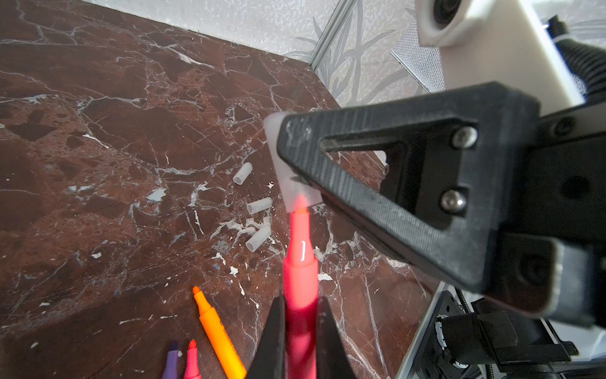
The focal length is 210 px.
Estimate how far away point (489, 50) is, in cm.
9.5
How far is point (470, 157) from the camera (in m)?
0.069
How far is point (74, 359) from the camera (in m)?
0.159
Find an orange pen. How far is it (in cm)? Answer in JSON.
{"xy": [222, 344], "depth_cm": 19.9}
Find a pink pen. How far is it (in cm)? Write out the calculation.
Location: (300, 261)
Edge pixels: (284, 293), (317, 293)
Size in pixels = 317 − 284 = 33 px
Real size ≈ 1.4 cm
Distance = focal length × real size / size in pixels = 210 × 1.4 / 33 = 8.9 cm
